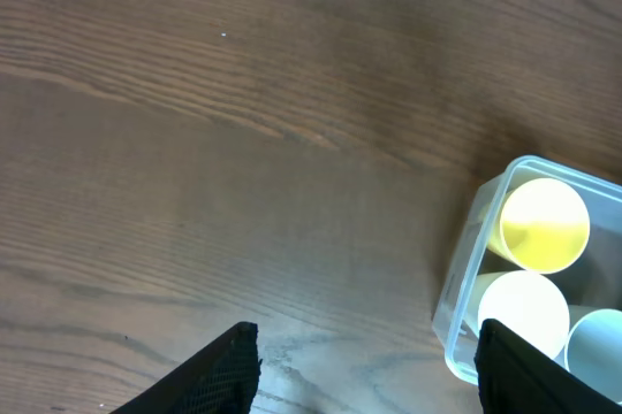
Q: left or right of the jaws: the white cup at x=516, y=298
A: right
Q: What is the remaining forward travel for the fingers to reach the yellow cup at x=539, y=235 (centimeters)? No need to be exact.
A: 22 centimetres
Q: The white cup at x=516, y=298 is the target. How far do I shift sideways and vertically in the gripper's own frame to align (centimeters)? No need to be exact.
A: 13 centimetres right / 13 centimetres down
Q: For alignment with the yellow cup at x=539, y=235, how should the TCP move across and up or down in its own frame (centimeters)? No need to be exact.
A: 16 centimetres right / 10 centimetres down
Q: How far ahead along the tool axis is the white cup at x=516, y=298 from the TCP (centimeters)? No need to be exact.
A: 17 centimetres
